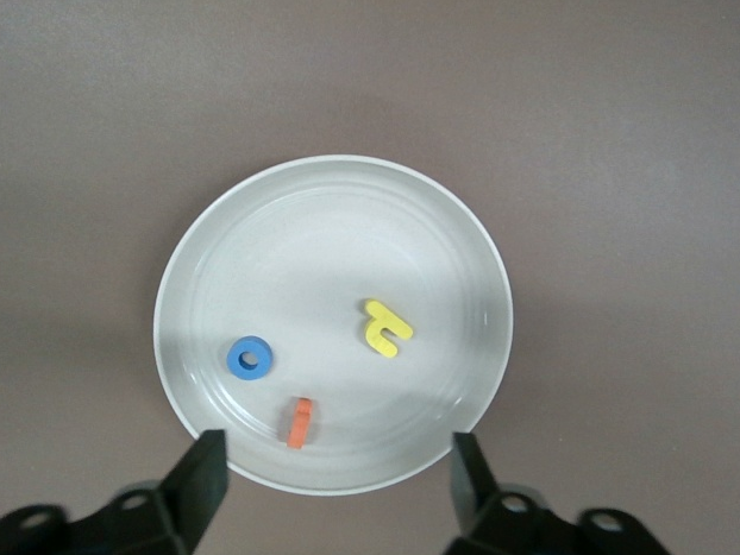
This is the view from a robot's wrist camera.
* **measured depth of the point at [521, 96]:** 26.4 centimetres
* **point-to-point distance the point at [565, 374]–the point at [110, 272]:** 28.8 centimetres
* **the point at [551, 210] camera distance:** 28.1 centimetres
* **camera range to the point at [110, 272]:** 25.5 centimetres
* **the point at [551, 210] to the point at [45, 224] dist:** 28.7 centimetres
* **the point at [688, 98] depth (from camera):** 27.8 centimetres
